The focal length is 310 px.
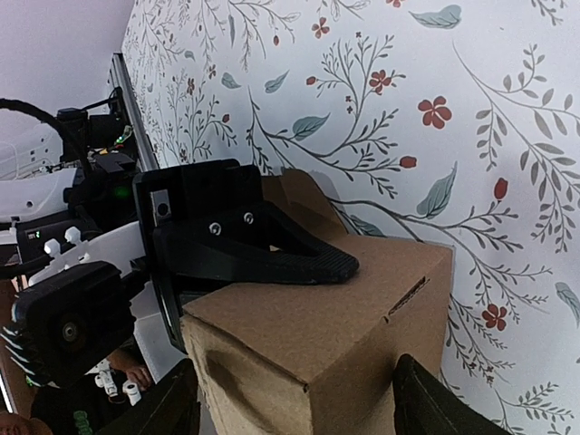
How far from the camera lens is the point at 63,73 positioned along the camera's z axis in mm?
504

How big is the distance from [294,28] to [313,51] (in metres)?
0.027

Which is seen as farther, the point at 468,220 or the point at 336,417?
the point at 468,220

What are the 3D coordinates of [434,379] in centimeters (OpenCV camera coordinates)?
(4.0, 4.6, 7.2)

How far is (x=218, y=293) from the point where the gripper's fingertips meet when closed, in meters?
0.040

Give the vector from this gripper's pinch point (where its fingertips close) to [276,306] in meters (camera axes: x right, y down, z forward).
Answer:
(-0.006, -0.023, 0.003)

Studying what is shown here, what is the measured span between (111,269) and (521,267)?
6.96 inches

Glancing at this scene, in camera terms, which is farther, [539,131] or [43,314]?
[539,131]

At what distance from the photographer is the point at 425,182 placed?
14.4 centimetres

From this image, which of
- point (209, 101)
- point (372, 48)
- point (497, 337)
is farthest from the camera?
point (209, 101)

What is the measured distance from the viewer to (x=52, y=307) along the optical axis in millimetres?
80

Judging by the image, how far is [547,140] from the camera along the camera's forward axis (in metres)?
0.097

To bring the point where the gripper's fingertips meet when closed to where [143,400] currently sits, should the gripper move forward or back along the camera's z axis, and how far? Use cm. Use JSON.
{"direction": "back", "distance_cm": 2.9}

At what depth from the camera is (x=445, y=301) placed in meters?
0.133

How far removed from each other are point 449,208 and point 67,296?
6.53 inches

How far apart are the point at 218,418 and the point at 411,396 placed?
77 mm

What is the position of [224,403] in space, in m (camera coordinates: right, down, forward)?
(-0.024, 0.068, 0.096)

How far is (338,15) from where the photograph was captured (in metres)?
0.160

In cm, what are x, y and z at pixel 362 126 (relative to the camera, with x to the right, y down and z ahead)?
(4.0, -5.0, 16.5)

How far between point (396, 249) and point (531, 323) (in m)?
0.079

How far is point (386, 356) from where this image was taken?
89mm

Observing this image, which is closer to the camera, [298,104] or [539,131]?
[539,131]

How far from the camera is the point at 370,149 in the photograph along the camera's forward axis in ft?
0.537

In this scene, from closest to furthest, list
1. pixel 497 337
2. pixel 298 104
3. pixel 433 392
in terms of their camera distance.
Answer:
1. pixel 433 392
2. pixel 497 337
3. pixel 298 104

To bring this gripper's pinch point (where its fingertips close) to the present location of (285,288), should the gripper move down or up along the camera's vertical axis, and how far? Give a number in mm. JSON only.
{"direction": "up", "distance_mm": 27}

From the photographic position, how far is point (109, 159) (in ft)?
0.790

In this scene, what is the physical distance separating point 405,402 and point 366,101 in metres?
0.145
